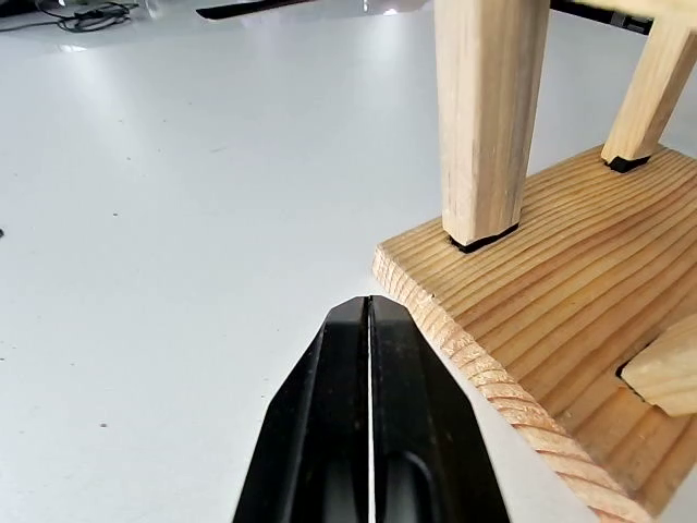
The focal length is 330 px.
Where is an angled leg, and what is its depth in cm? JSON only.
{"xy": [490, 40], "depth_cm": 10.3}
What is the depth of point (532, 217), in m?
0.18
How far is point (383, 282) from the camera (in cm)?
16.9
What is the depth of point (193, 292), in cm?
16.4
